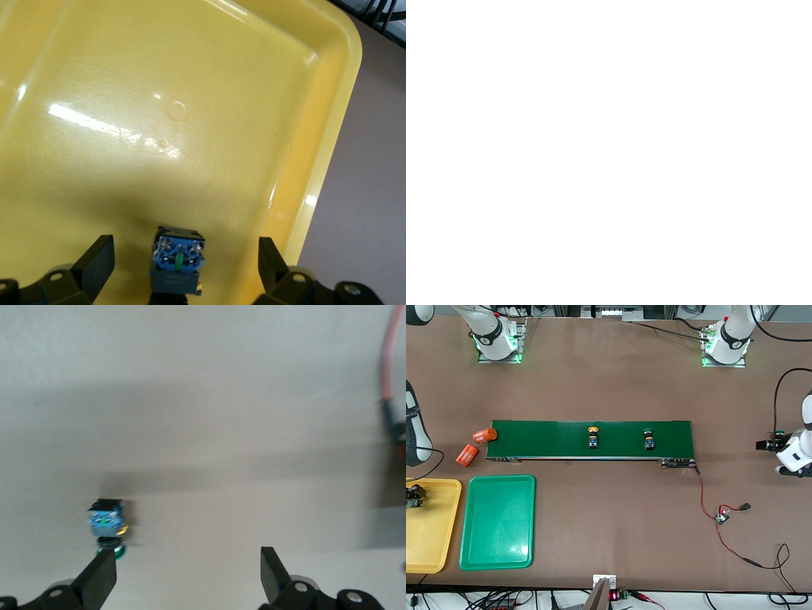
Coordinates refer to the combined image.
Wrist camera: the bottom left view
Prompt: Figure out the distance from the fingertips to the green-capped button at (x=120, y=552). [cm] Return JSON.
Response: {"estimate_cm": 20.2}

